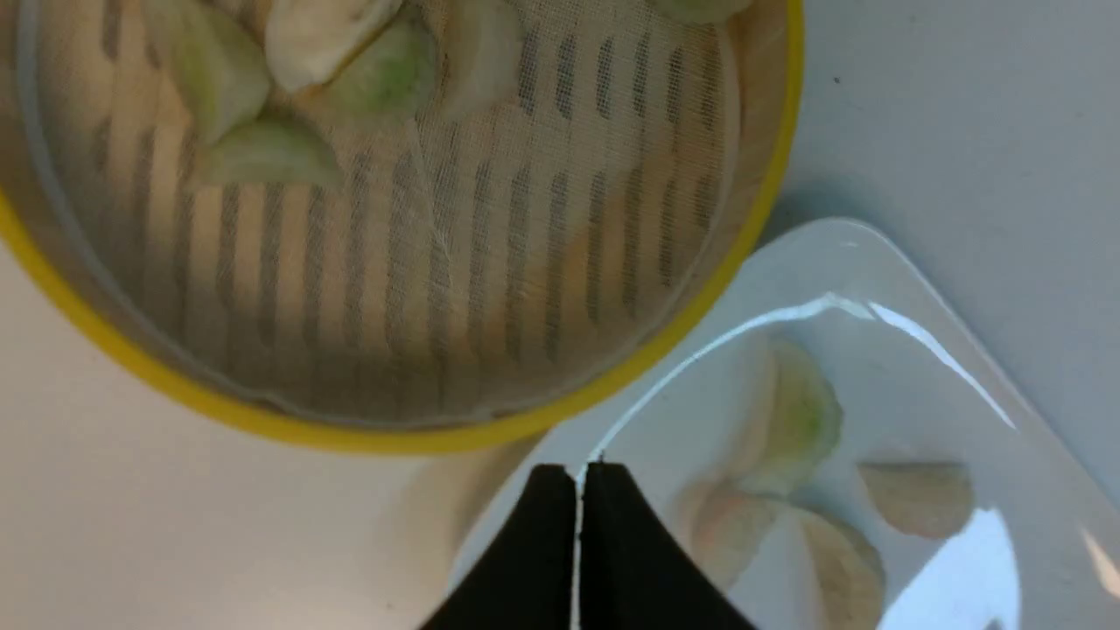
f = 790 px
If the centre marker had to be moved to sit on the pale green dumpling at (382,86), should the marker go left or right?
left

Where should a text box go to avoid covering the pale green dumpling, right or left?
right

